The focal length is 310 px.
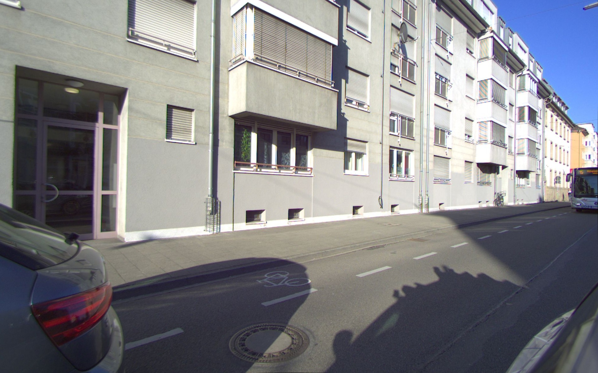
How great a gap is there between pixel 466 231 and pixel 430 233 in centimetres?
152

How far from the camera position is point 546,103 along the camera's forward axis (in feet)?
112

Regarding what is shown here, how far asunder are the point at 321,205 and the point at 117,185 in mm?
6336

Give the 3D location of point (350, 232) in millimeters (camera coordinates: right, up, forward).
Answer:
(1582, -1372, 8836)

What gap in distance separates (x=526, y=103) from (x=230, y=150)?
29277 mm

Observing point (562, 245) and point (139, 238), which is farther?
point (562, 245)

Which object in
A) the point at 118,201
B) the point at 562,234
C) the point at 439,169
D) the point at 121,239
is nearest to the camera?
the point at 121,239

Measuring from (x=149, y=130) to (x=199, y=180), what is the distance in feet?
5.42

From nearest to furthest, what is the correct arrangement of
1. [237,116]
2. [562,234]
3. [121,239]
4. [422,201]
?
[121,239] → [237,116] → [562,234] → [422,201]

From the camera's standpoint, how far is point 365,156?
13.0m

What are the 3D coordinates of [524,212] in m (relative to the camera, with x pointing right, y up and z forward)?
(13.41, -1.64, 18.06)

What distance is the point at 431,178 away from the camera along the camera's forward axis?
54.2ft

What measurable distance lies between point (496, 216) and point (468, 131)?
24.0 ft

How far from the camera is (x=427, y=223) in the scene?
1138 cm

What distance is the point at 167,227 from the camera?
7.47 meters

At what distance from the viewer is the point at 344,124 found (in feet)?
38.7

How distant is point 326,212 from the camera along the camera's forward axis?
36.6 ft

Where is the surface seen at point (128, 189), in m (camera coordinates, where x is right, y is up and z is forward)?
(-3.72, -0.15, 6.89)

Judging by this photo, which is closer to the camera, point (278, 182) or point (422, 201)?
point (278, 182)

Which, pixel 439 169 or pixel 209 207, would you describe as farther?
pixel 439 169

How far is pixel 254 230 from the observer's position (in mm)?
8590

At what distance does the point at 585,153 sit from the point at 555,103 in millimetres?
34903

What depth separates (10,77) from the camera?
5631mm
